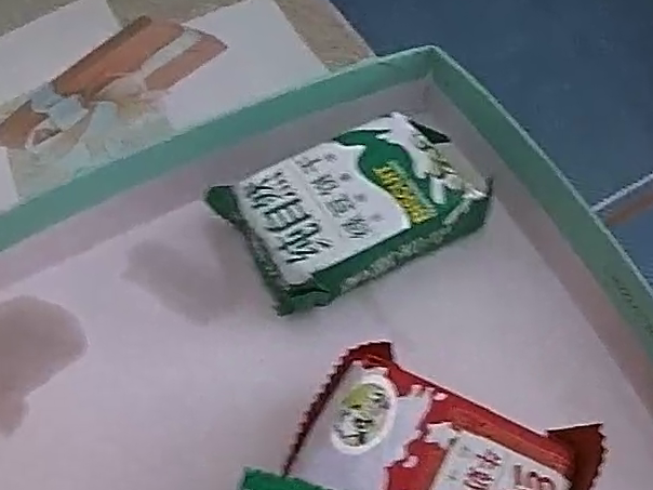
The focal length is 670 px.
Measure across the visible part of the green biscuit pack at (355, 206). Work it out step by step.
True size: about 4.5 cm
Edge pixels: (323, 141), (387, 271)
Size in the image = sqrt((387 - 323)^2 + (271 - 141)^2) = 145 px
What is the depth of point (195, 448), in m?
0.187
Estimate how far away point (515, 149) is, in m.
0.197
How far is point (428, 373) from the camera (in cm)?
19.1
